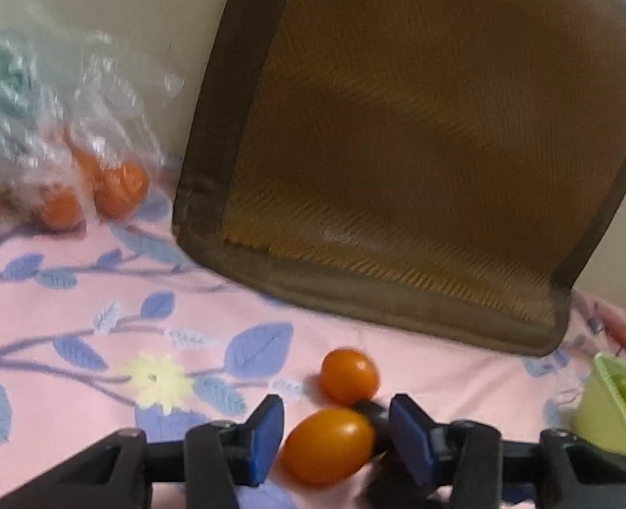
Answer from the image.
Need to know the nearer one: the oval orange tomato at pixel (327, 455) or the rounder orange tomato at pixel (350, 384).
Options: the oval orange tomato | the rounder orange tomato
the oval orange tomato
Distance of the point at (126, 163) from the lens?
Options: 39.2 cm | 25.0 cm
25.0 cm
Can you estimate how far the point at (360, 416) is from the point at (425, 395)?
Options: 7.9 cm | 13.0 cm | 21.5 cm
7.9 cm
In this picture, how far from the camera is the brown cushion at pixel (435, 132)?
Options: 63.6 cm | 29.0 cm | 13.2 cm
29.0 cm
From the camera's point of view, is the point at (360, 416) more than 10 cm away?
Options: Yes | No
Yes
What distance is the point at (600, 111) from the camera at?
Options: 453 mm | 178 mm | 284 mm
284 mm
